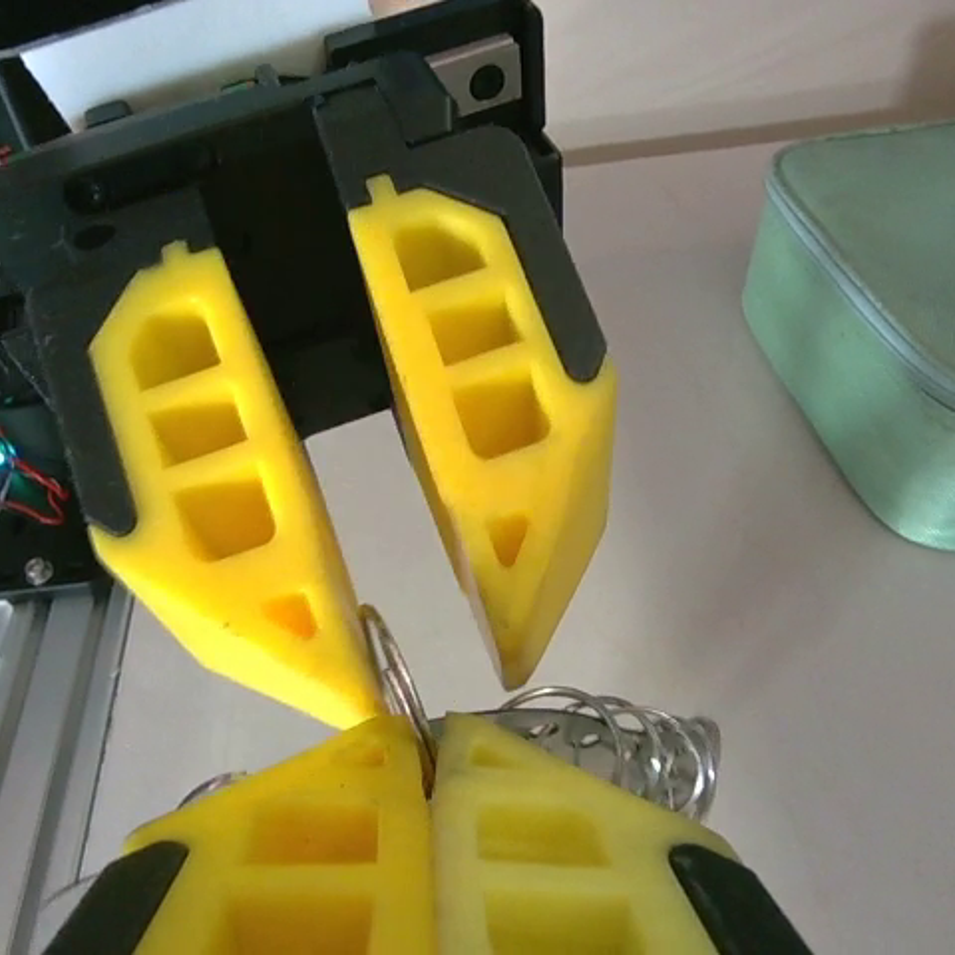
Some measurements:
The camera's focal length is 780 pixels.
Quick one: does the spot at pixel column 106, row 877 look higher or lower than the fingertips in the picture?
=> Lower.
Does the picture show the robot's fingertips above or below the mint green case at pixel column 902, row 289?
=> Below.
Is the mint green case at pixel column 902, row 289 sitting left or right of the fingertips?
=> right
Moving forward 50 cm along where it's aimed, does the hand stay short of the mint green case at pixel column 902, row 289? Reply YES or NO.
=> NO.
